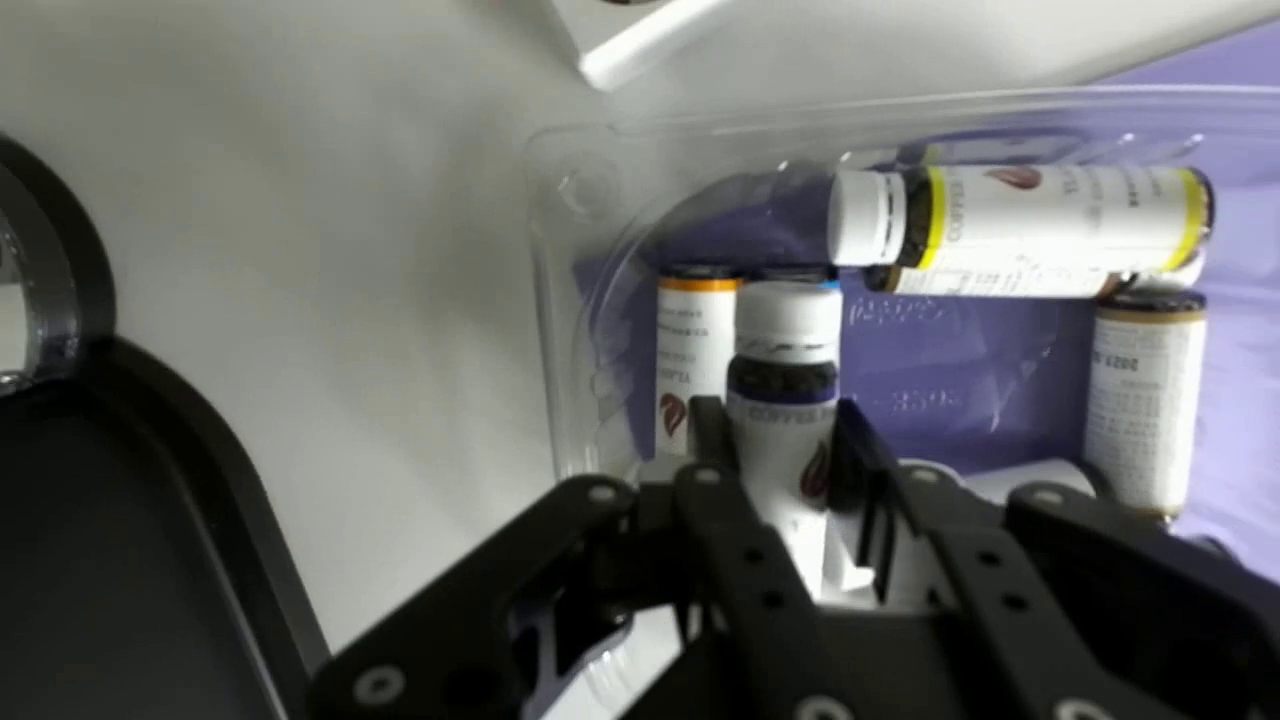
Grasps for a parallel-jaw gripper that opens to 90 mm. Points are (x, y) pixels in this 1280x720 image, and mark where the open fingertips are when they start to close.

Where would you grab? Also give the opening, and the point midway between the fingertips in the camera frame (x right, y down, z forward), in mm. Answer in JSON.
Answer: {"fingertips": [[997, 338], [1140, 112]], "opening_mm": 63, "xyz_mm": [108, -34, 187]}

